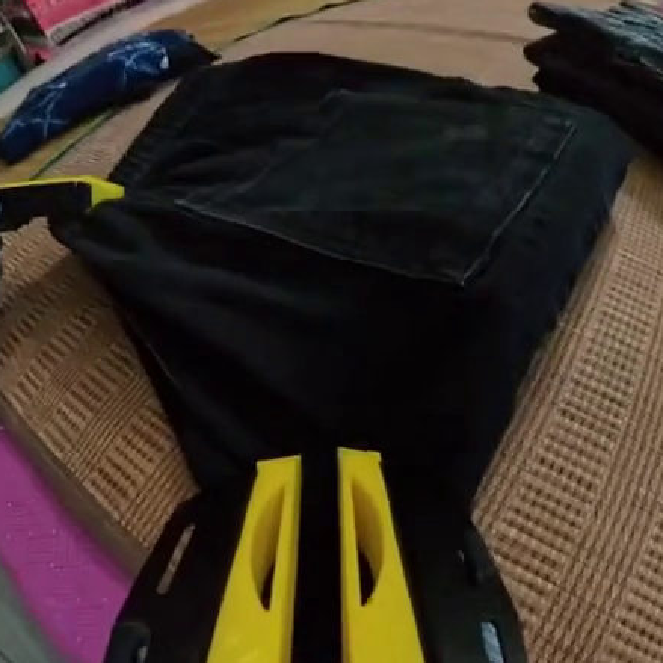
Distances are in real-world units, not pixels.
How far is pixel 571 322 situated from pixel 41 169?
668 millimetres

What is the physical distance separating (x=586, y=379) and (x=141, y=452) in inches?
9.14

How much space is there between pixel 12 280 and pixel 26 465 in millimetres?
220

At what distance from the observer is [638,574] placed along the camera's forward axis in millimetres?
126

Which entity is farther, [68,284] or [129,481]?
[68,284]

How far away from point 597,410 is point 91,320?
1.050 feet

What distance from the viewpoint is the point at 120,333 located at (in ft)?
0.892

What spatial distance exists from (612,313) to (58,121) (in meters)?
0.779

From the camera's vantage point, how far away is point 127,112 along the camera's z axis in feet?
1.947

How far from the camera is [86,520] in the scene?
19.7 centimetres

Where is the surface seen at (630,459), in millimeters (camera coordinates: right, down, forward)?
(133, 47, 157)

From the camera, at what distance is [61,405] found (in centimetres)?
24.8

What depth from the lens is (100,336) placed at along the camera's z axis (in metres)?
0.277

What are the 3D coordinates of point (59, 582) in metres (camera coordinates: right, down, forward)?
(-0.157, 0.129, 0.182)

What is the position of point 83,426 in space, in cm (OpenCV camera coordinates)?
(-15.3, 5.0, 23.4)

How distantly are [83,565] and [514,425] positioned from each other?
23.4cm

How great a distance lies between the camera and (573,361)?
7.59 inches

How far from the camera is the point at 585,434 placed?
16.9cm

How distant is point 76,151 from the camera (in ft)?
1.764
